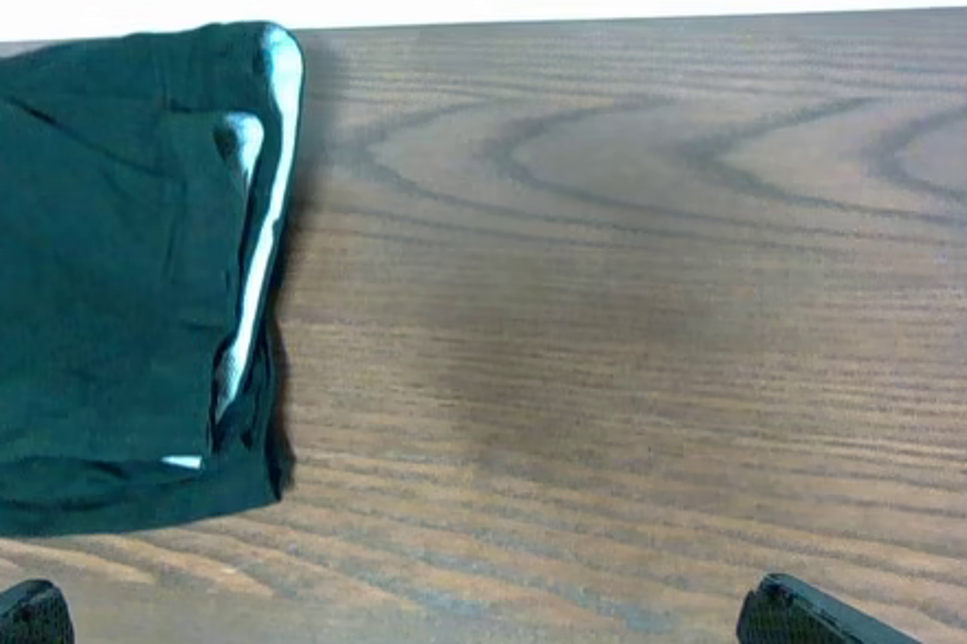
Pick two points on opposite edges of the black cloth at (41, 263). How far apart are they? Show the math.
Physical span ~ 27.7 cm
Endpoints: (38, 533), (45, 50)
Apparent span = sqrt((45 - 38)**2 + (533 - 50)**2) = 483 px
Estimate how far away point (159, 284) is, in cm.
36.3
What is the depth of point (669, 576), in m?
0.32
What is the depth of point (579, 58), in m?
0.42
